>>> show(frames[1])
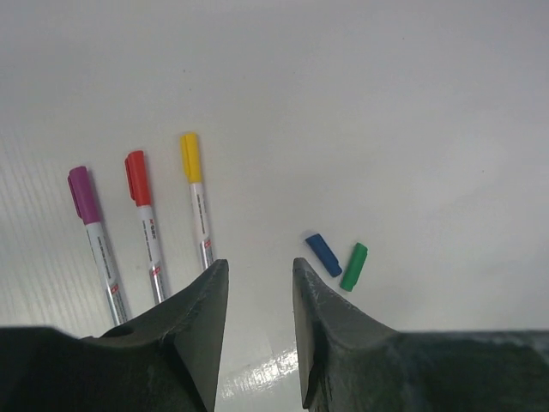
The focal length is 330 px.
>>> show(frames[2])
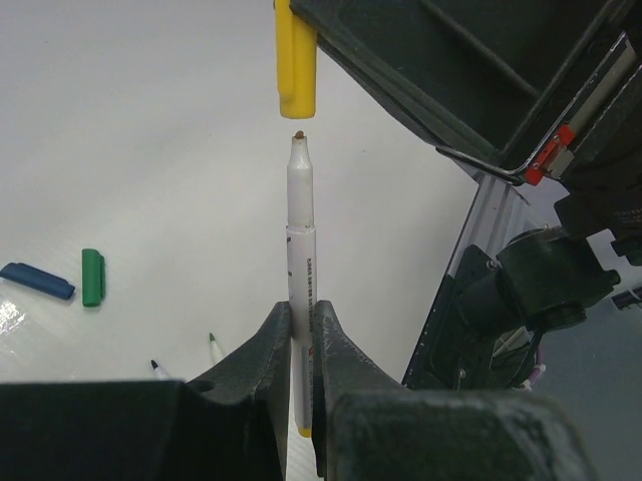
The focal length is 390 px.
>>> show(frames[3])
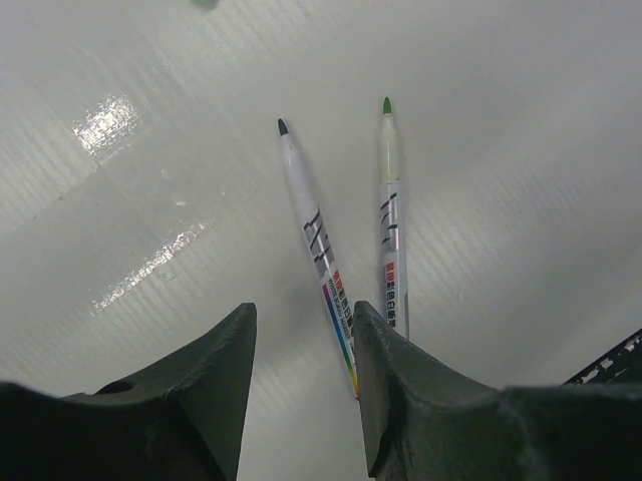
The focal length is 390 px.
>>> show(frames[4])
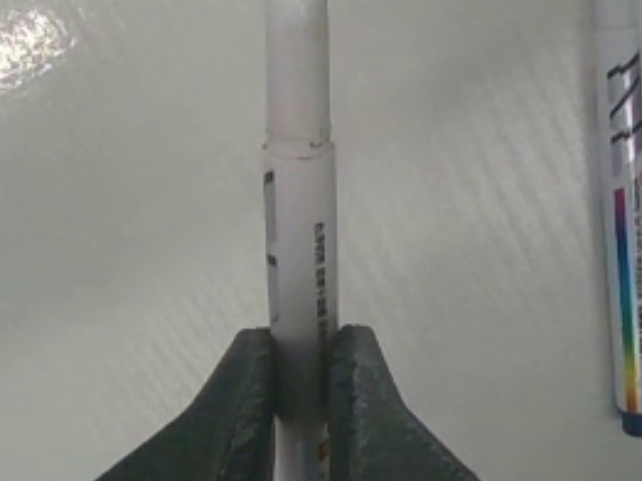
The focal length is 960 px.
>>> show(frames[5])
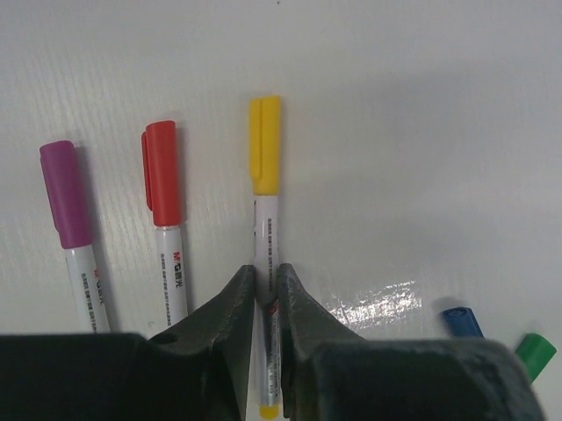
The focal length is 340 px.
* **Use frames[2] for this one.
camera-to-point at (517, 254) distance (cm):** 36
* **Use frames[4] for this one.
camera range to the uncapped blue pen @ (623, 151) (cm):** 21
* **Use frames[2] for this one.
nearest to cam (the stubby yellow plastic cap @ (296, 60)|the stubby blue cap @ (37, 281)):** stubby yellow plastic cap
